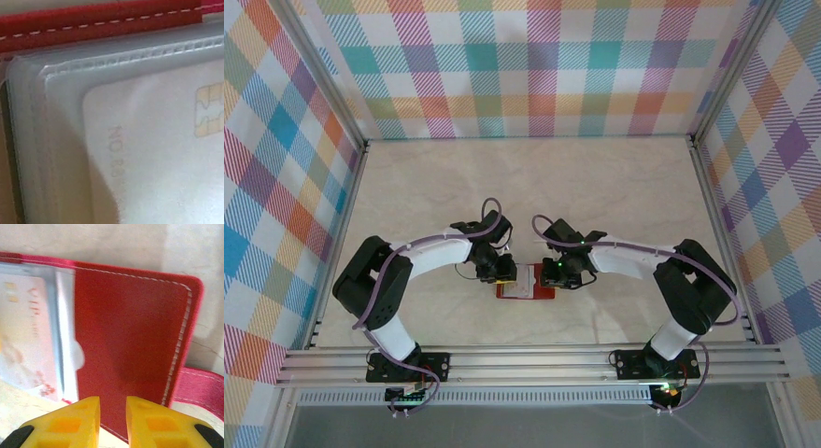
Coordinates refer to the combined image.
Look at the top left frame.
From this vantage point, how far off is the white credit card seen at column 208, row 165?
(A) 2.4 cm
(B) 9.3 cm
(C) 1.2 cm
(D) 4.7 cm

(B)

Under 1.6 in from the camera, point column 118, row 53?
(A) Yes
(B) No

(B)

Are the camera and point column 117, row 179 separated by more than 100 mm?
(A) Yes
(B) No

(B)

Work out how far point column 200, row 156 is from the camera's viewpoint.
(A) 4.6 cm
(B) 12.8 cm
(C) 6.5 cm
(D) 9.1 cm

(D)

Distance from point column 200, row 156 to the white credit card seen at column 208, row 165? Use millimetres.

3 mm

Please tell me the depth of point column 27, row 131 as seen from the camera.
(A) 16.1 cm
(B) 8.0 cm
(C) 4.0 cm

(B)

